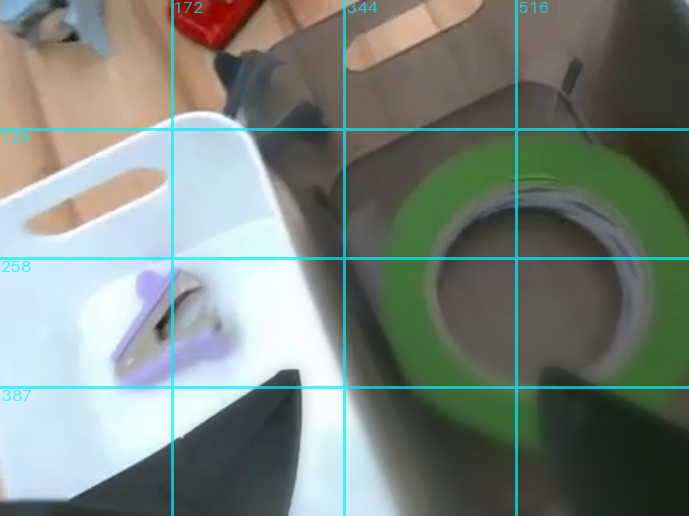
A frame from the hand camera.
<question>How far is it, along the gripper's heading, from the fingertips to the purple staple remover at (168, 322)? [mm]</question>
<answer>roughly 123mm</answer>
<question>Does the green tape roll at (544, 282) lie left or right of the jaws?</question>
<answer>right</answer>
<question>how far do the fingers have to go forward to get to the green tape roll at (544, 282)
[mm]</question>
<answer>roughly 127mm</answer>
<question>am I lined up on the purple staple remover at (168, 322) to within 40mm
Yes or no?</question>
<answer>no</answer>
